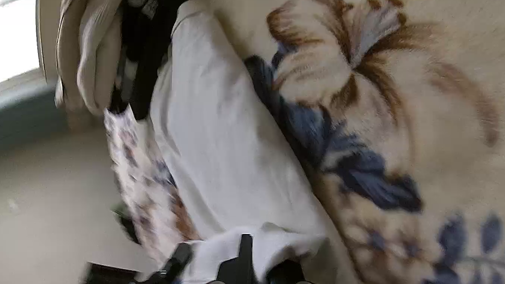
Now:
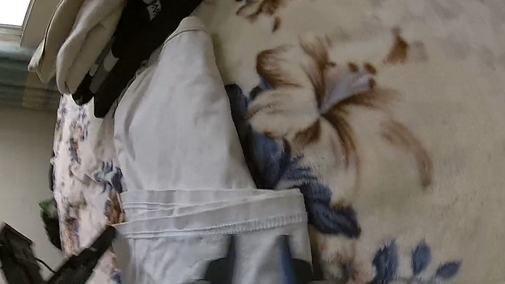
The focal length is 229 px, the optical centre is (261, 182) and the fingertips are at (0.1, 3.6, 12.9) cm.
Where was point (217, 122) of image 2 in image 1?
[240, 105]
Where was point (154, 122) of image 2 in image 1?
[185, 118]
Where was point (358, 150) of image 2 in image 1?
[405, 105]
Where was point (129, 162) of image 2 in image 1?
[176, 160]
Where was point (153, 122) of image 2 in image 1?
[184, 118]
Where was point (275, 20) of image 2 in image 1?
out of view
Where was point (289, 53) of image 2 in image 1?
[299, 7]
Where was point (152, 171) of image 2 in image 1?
[196, 165]
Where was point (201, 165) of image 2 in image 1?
[235, 154]
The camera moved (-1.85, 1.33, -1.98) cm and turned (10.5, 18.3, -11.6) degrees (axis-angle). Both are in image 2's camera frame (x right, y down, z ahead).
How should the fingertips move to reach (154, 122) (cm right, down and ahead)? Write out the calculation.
Same point in image 1: (185, 118)
Lens distortion: too large to triangulate
Depth ≈ 20.8 cm
Right of the camera ≈ -10.7 cm
Down from the camera ≈ -6.0 cm
Offset = (right, down, depth) - fingertips = (-10.7, -6.0, 20.8) - (0.1, 3.6, 12.9) = (-10.8, -9.6, 7.9) cm
Between the fingers? no
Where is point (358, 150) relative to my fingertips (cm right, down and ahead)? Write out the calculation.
Same point in image 1: (405, 105)
Lens distortion: too large to triangulate
Depth ≈ 13.4 cm
Right of the camera ≈ 6.1 cm
Down from the camera ≈ -2.0 cm
Offset = (right, down, depth) - fingertips = (6.1, -2.0, 13.4) - (0.1, 3.6, 12.9) = (6.0, -5.6, 0.5) cm
Between the fingers? no
